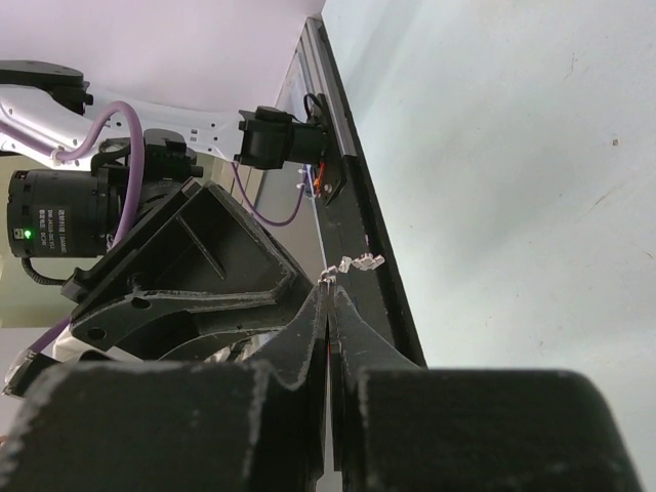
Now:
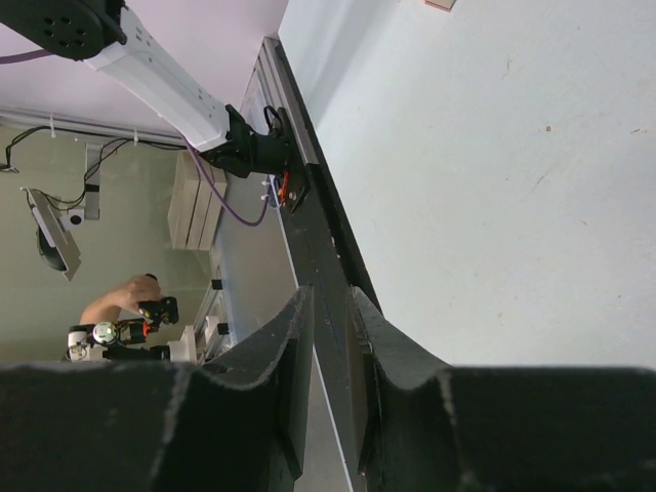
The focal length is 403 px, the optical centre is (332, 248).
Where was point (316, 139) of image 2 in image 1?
[354, 130]
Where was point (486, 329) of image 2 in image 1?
[524, 356]
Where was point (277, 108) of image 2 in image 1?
[316, 94]
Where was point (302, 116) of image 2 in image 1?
[342, 103]
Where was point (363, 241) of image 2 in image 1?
[397, 243]
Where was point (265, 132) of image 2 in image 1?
[304, 119]
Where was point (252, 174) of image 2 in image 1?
[287, 163]
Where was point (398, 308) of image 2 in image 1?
[430, 318]
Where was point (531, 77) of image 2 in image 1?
[599, 81]
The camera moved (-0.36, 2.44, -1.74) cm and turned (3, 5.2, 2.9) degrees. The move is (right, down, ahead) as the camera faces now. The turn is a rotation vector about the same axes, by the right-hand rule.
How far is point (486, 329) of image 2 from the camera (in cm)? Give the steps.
Match in image 1: (524, 356)
Lens distortion: small
Without the rotation = (524, 356) rotated by (-3, -5.2, -2.9) degrees = (489, 366)
Parallax in y = 366 - 329 = 37 px
Pixels from centre = 366 - 248 = 118 px
Depth = (focal length * move down - pixels from centre * move ahead) / parallax = (403 * 2.44 - 118 * (-1.74)) / 37 = (983.32 - (-205.32)) / 37 = 1188.64 / 37 = 32.1 cm
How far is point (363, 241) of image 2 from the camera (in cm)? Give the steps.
Match in image 1: (397, 243)
Lens distortion: small
Without the rotation = (397, 243) rotated by (-3, -5.2, -2.9) degrees = (360, 262)
Parallax in y = 262 - 241 = 21 px
Pixels from centre = 262 - 248 = 14 px
Depth = (focal length * move down - pixels from centre * move ahead) / parallax = (403 * 2.44 - 14 * (-1.74)) / 21 = (983.32 - (-24.36)) / 21 = 1007.68 / 21 = 48.0 cm
